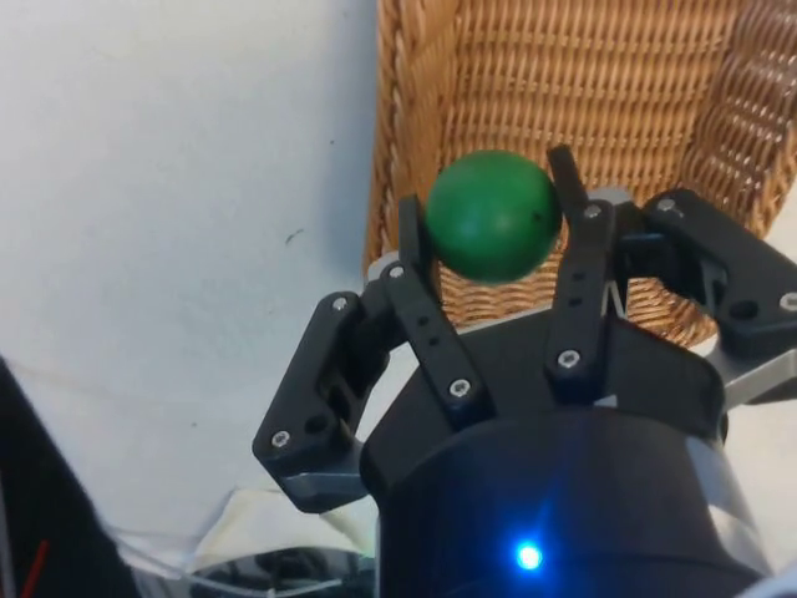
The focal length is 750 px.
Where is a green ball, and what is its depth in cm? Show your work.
Pixel: (493, 214)
Endpoints: (431, 237), (554, 196)
Apparent size = √((554 − 431)² + (237 − 196)²) = 130 px
Real size ≈ 3.4 cm
Distance from the camera = focal length × real size ÷ apparent size = 750 × 3.4 ÷ 130 = 19.6 cm
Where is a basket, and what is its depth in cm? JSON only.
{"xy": [665, 94], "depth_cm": 36.9}
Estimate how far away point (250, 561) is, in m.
0.73
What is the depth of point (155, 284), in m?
0.49
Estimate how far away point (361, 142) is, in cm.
40.7
